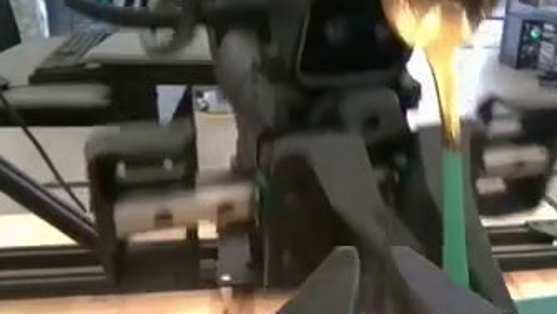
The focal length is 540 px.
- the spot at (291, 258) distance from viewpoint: 7.1 in
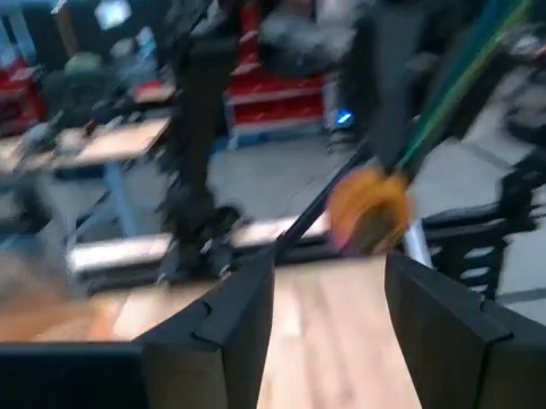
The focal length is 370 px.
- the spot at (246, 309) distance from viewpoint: 2.9 in
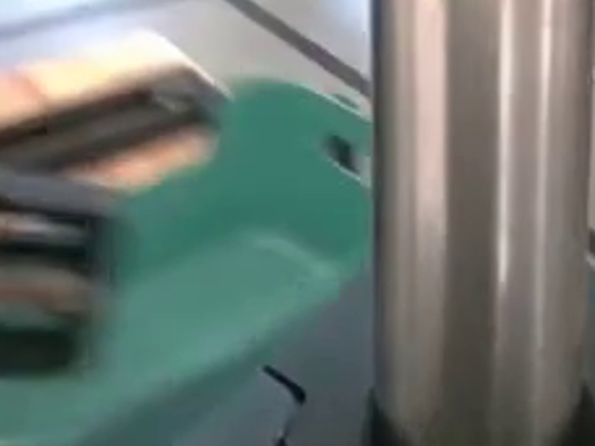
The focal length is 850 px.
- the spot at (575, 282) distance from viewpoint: 2.7 in
